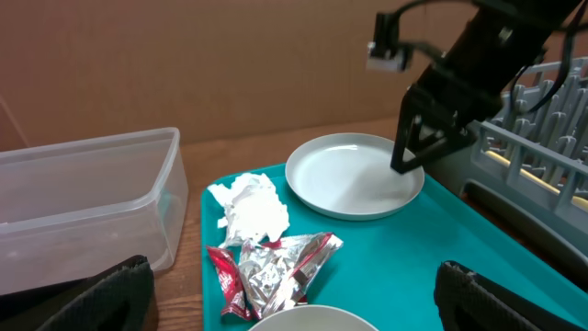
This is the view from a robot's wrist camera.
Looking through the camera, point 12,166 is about 0.39 metres away.
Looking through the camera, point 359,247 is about 0.33 metres away.
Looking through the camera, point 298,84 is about 0.59 metres away.
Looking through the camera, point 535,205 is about 0.29 metres away.
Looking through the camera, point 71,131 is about 0.58 metres away.
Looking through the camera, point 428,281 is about 0.28 metres away.
